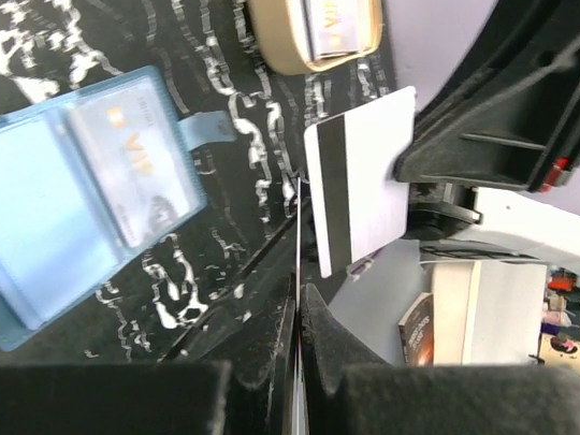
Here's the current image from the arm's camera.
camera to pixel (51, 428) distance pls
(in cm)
approximately 3.1 cm
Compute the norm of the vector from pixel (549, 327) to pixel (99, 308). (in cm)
approximately 328.3 cm
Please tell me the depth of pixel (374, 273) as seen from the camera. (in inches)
approximately 24.6 in
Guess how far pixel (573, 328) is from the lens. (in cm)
approximately 278.2 cm
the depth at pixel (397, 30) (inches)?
approximately 26.1 in
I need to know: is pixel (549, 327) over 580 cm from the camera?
no
